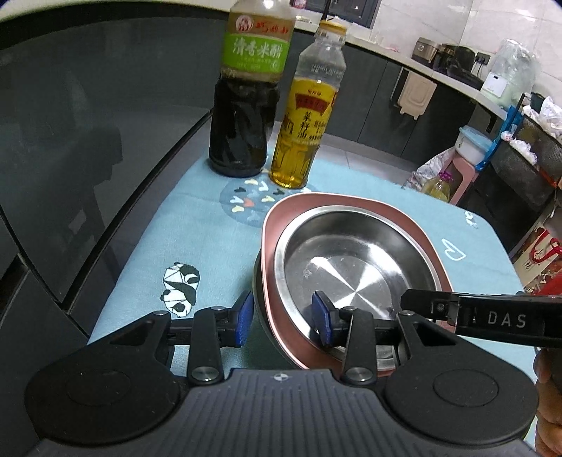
Say which is more distant from the camera: pixel x=188, y=275 or pixel x=432, y=186. pixel x=432, y=186
How much distance separates the camera from pixel x=291, y=399 in cm? Leave out the unit. 5.2
Can you estimate how far pixel x=291, y=399 is from pixel x=463, y=200 in cm? Leave out the unit. 141.0
